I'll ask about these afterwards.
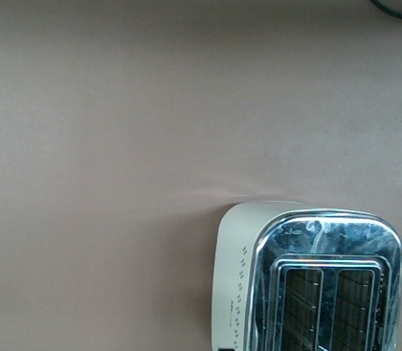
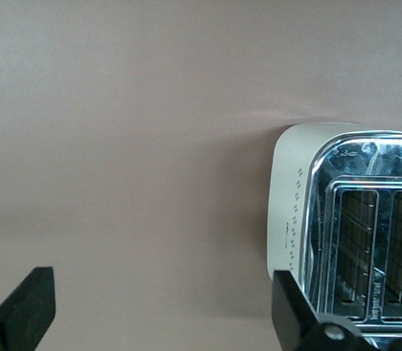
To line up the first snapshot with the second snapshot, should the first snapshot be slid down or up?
Up.

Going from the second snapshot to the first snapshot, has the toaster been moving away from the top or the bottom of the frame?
The top.

